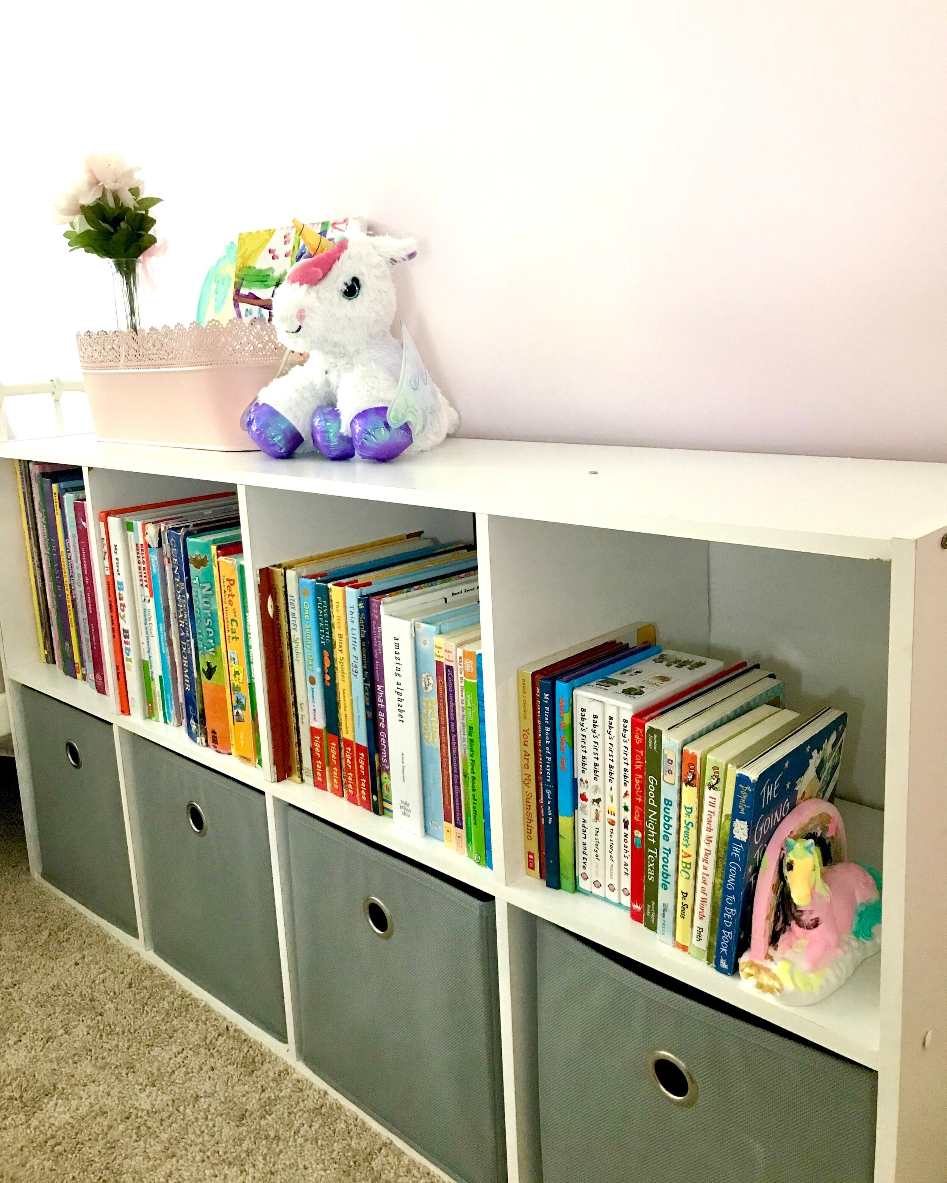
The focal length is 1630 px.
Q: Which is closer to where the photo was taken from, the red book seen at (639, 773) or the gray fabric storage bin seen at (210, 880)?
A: It's the red book.
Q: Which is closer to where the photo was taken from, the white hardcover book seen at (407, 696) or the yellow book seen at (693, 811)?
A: It's the yellow book.
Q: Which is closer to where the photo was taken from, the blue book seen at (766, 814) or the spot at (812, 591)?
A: It's the blue book seen at (766, 814).
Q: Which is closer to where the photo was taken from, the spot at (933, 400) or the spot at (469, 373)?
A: It's the spot at (933, 400).
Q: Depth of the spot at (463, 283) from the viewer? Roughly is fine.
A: The spot at (463, 283) sits about 5 ft away.
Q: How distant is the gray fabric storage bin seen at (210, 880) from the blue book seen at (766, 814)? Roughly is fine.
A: 2 ft or so.
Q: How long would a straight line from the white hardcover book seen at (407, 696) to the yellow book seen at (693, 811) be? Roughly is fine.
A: About 1 ft, straight-line.
